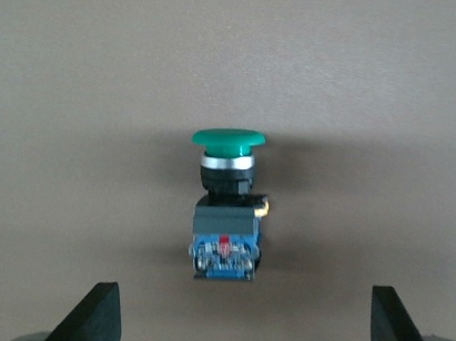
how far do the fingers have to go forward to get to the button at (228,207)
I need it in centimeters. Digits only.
5.9
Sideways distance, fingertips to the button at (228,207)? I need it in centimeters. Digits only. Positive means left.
1.4
